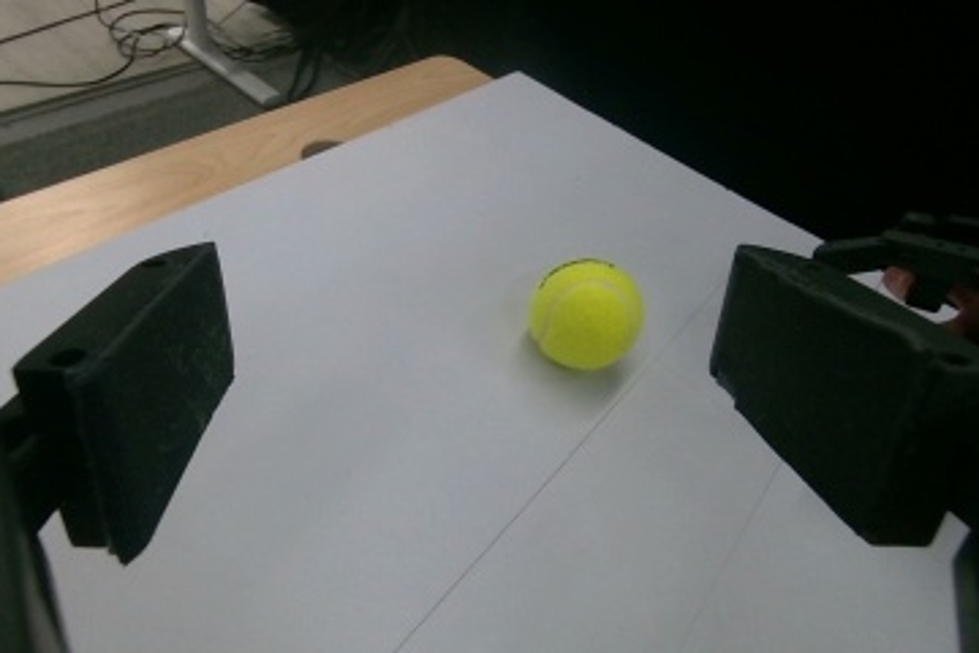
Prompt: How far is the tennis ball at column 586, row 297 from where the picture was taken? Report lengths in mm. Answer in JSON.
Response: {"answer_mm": 327}

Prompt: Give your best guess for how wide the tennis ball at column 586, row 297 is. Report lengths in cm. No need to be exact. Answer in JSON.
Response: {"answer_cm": 6}

